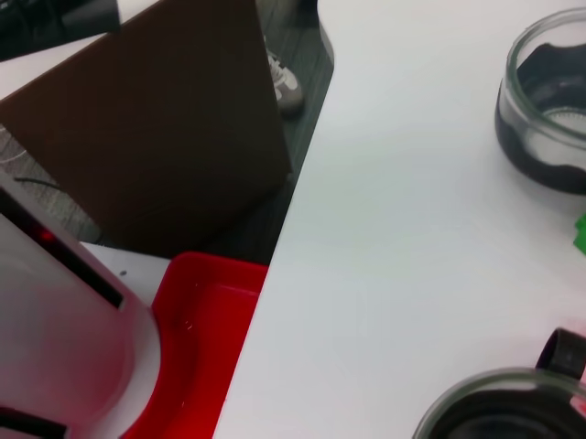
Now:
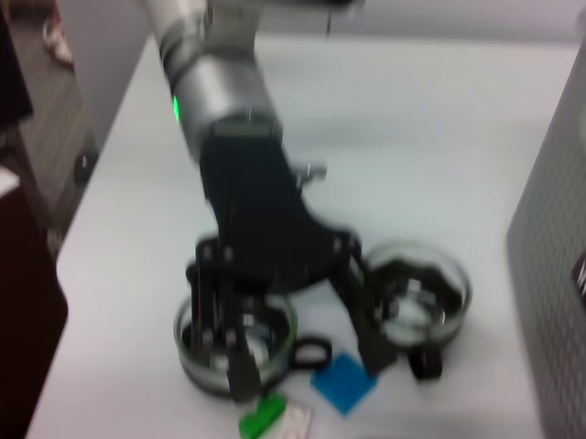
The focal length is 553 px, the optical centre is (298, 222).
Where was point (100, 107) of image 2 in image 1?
out of view
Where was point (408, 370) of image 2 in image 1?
out of view
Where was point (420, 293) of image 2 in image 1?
out of view
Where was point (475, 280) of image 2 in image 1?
out of view
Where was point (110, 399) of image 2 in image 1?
[391, 158]
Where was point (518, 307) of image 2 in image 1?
out of view
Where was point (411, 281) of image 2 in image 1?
out of view
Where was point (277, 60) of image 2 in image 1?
out of view
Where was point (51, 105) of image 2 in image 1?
out of view
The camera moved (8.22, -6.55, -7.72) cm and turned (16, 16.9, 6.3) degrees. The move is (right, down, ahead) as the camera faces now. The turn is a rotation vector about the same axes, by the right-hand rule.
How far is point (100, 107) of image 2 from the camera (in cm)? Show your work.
In image 1: out of view, so can't triangulate
Estimated depth ≈ 88.6 cm
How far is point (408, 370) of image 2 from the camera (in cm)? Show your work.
In image 1: out of view, so can't triangulate
Estimated depth ≈ 36.8 cm
